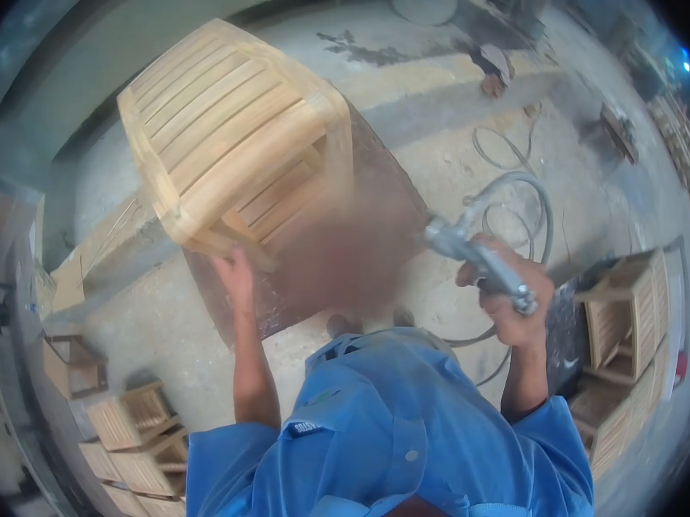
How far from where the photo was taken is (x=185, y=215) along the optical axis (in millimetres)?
295

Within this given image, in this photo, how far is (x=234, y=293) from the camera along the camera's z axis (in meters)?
0.429

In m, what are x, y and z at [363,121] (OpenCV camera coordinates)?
(0.063, -0.452, 0.793)

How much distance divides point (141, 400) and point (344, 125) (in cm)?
197.1

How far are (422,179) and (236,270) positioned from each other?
4.227ft

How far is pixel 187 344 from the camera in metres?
1.377

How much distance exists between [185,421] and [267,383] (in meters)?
1.503

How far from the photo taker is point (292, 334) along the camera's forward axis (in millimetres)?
1330

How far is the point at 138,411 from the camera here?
1.209 m

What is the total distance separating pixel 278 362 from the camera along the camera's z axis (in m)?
1.331

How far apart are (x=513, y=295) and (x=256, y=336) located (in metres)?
0.399

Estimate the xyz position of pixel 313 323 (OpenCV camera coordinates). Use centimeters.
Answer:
(-16.2, 33.5, 133.5)

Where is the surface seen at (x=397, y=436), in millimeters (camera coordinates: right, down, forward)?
(50, 162, 200)

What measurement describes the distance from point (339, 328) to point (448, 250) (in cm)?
116.2

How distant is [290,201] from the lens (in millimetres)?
651

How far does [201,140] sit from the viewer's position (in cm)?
30.0

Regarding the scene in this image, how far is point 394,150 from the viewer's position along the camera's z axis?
4.575ft

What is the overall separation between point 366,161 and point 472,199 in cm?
61.0
